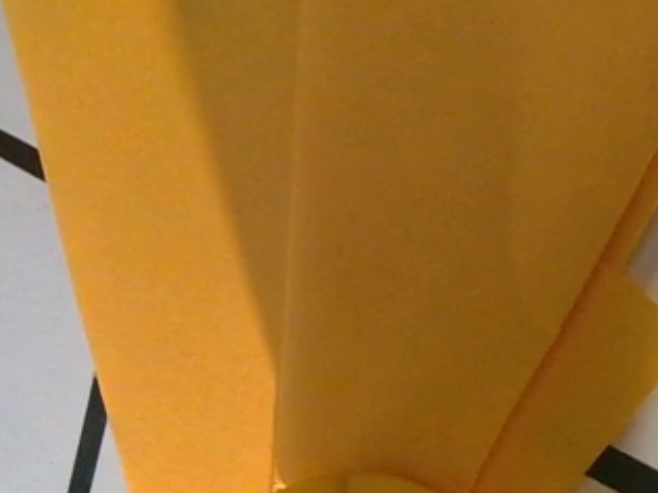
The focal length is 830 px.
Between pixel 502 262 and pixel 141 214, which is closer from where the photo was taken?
pixel 502 262

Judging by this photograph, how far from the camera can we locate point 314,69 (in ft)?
0.272

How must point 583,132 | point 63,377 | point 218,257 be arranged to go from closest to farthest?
point 583,132 → point 218,257 → point 63,377

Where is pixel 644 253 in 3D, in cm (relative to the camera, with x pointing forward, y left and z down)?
(7.5, -2.9, 0.1)

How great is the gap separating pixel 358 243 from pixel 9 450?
0.074 metres

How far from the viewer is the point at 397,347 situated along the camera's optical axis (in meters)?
0.083

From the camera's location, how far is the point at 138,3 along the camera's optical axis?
95mm

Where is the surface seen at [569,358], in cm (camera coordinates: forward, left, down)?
(7.8, -2.3, 1.1)

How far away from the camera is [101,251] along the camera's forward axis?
0.107 meters

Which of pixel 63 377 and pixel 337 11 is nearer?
pixel 337 11

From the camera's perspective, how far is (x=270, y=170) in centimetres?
9.0

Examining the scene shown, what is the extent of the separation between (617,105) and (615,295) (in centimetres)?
1.7

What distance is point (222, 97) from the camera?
9.2 cm

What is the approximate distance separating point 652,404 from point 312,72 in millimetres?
46

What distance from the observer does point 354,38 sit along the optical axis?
3.11 inches

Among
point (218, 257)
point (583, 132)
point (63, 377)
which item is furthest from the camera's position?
point (63, 377)

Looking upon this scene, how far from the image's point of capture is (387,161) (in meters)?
0.080

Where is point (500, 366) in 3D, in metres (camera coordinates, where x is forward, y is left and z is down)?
(0.080, -0.016, 0.011)

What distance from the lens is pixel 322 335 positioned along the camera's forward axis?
88 millimetres

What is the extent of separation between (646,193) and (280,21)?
0.040 metres

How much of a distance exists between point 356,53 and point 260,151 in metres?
0.017
